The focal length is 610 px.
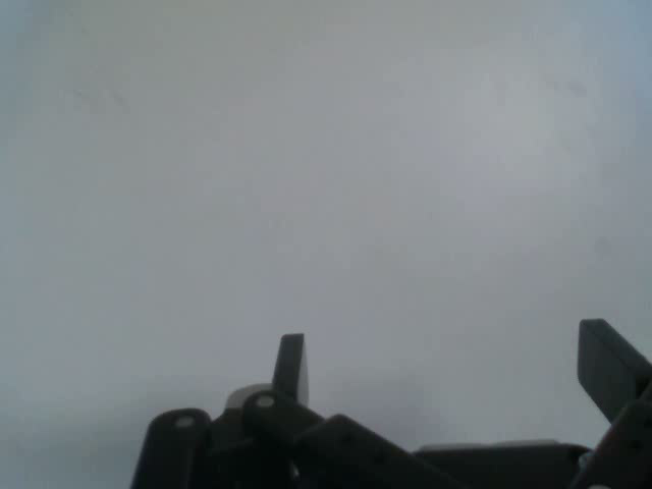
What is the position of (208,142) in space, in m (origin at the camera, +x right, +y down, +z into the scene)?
(-0.071, -0.061, 0.370)

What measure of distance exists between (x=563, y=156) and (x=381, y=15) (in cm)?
14.6

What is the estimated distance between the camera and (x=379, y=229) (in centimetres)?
37.2

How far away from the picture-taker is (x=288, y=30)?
15.18 inches

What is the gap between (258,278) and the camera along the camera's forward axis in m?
0.359

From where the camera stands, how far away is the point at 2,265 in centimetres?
34.9

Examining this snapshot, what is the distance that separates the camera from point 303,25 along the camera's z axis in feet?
1.270

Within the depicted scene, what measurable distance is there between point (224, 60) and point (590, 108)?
0.766ft

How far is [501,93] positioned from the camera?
0.394 meters

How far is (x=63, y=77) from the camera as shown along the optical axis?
368 millimetres

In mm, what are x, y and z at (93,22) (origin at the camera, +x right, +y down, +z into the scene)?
(-140, -133, 374)

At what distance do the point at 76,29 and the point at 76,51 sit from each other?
0.014 m

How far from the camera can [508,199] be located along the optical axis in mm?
383

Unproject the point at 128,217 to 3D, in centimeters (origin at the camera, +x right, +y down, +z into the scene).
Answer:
(-11.5, -1.5, 35.9)

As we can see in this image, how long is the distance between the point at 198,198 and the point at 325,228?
0.254 ft

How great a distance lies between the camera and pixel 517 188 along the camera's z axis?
0.385 metres

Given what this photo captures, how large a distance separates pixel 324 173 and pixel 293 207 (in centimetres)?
2.8

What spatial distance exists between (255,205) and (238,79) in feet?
0.259
